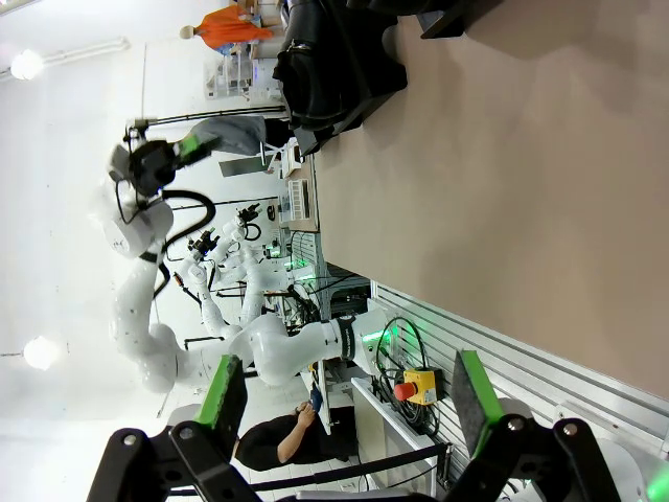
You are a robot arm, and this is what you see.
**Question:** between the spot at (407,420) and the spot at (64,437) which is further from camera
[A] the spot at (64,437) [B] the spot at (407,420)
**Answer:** A

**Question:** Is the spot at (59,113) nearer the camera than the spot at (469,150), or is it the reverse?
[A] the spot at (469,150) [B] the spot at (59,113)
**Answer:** A

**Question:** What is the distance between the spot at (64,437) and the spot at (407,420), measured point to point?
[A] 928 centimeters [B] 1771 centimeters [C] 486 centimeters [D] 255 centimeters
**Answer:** C

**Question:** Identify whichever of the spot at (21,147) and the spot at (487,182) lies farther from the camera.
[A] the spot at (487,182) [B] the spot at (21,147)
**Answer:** B

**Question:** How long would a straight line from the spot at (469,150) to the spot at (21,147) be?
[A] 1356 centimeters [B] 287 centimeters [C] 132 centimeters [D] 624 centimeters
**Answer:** D

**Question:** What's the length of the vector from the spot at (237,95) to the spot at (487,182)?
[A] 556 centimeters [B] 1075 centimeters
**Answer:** A

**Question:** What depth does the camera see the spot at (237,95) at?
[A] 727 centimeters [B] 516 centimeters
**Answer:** B

